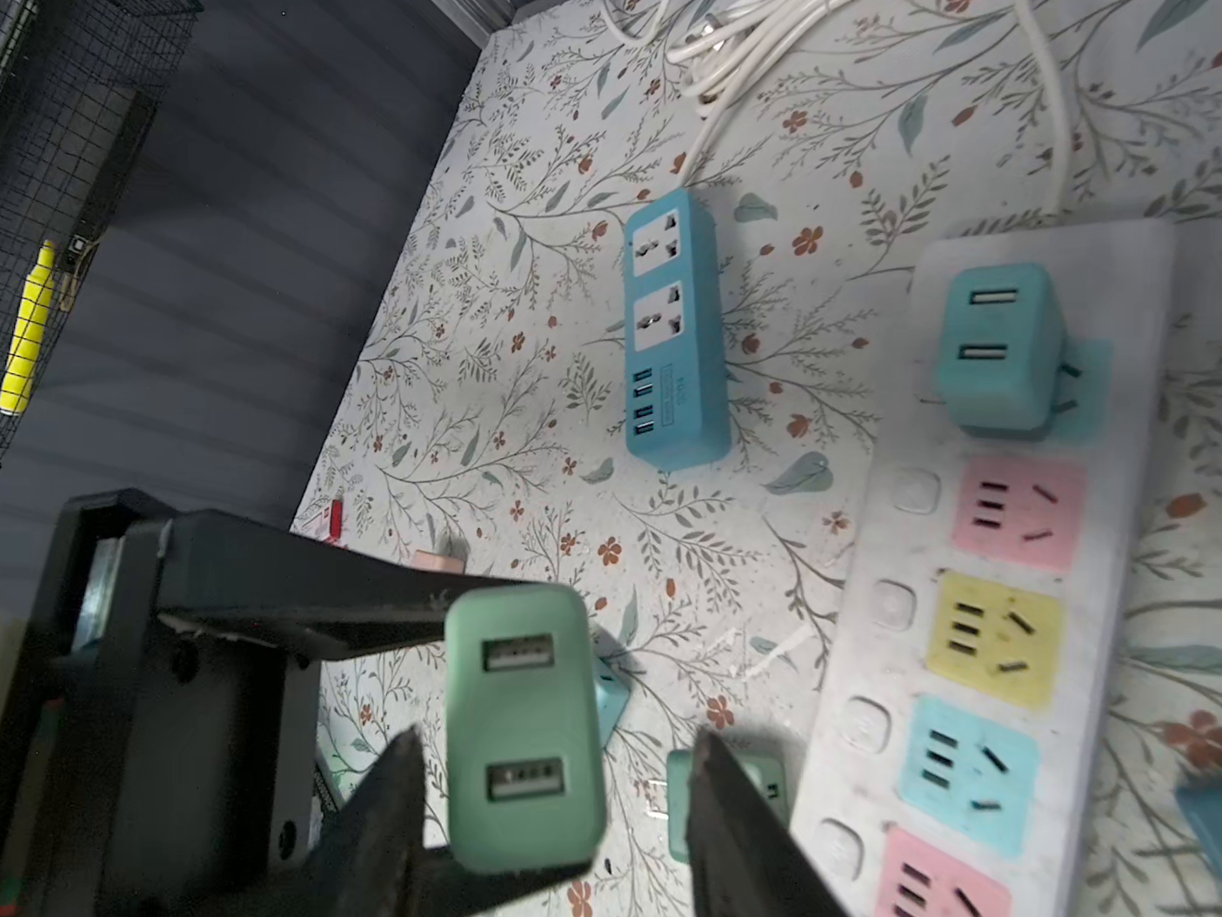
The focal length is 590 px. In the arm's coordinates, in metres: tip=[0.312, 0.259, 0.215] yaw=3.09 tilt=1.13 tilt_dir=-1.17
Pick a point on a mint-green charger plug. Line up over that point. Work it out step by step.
Mint-green charger plug: at (523, 736)
Spot straight below the gripper: (548, 763)
Error right in the image: about -0.002 m
Error up in the image: about 0.003 m
Image right, in the arm's axes = (cos(yaw), sin(yaw)) = (cos(3.09), sin(3.09)) = (-0.999, 0.052)
Image up, in the arm's axes = (-sin(yaw), cos(yaw)) = (-0.052, -0.999)
Move = error right * image right + error up * image up = -0.002 * (-0.999, 0.052) + 0.003 * (-0.052, -0.999) = (0.002, -0.003) m
Goal = tip + move = (0.312, 0.259) + (0.002, -0.003) = (0.314, 0.256) m
Distance to move = sqrt(0.002^2 + (-0.003)^2) = 0.004 m
Lined up already (within 0.02 m)? 0.004 < 0.02, so yes
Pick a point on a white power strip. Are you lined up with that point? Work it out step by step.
White power strip: at (1104, 553)
Spot straight below the gripper: (548, 763)
Error right in the image: about 0.080 m
Error up in the image: about 0.053 m
Image right, in the arm's axes = (cos(yaw), sin(yaw)) = (cos(3.09), sin(3.09)) = (-0.999, 0.052)
Image up, in the arm's axes = (-sin(yaw), cos(yaw)) = (-0.052, -0.999)
Move = error right * image right + error up * image up = 0.080 * (-0.999, 0.052) + 0.053 * (-0.052, -0.999) = (-0.083, -0.049) m
Goal = tip + move = (0.312, 0.259) + (-0.083, -0.049) = (0.229, 0.210) m
Distance to move = sqrt((-0.083)^2 + (-0.049)^2) = 0.096 m
Lined up (within 0.02 m)? 0.096 >= 0.02, so no
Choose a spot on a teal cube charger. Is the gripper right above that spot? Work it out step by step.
Teal cube charger: at (997, 344)
Spot straight below the gripper: (548, 763)
Error right in the image: about 0.075 m
Error up in the image: about 0.105 m
Image right, in the arm's axes = (cos(yaw), sin(yaw)) = (cos(3.09), sin(3.09)) = (-0.999, 0.052)
Image up, in the arm's axes = (-sin(yaw), cos(yaw)) = (-0.052, -0.999)
Move = error right * image right + error up * image up = 0.075 * (-0.999, 0.052) + 0.105 * (-0.052, -0.999) = (-0.080, -0.101) m
Goal = tip + move = (0.312, 0.259) + (-0.080, -0.101) = (0.232, 0.158) m
Distance to move = sqrt((-0.080)^2 + (-0.101)^2) = 0.129 m
Lined up (within 0.02 m)? 0.129 >= 0.02, so no
